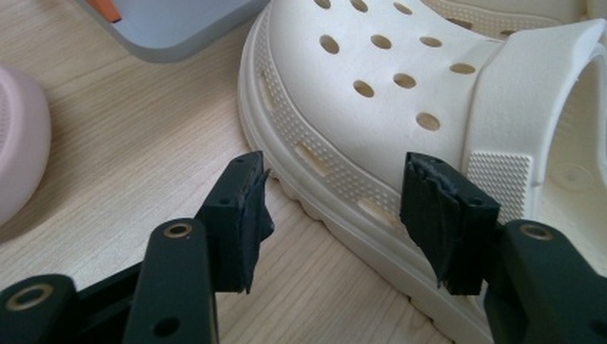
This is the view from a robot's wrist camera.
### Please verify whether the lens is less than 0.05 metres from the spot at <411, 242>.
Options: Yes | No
No

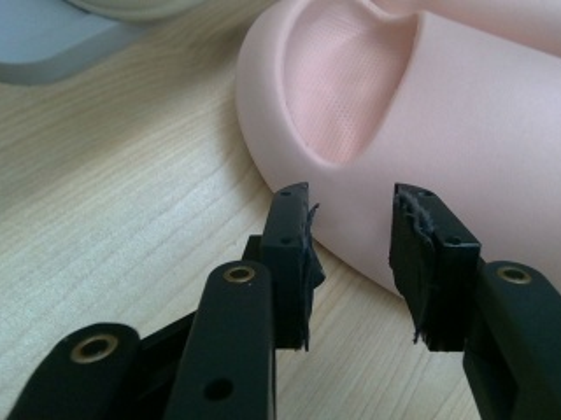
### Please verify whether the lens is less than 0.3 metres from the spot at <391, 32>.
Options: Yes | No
Yes

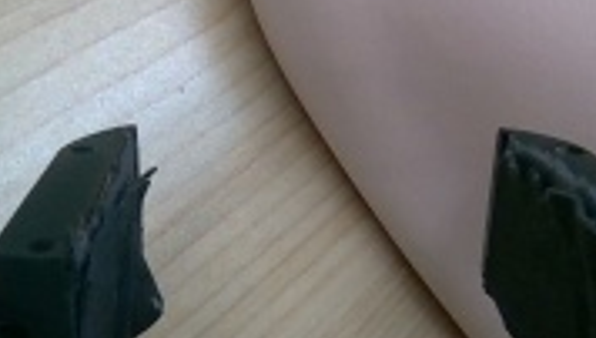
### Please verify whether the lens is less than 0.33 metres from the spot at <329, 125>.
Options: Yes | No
Yes

